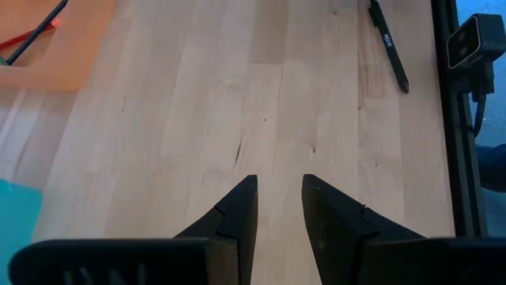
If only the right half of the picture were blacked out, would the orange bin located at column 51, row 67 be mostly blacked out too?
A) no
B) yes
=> A
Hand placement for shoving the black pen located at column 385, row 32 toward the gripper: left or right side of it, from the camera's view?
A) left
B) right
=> B
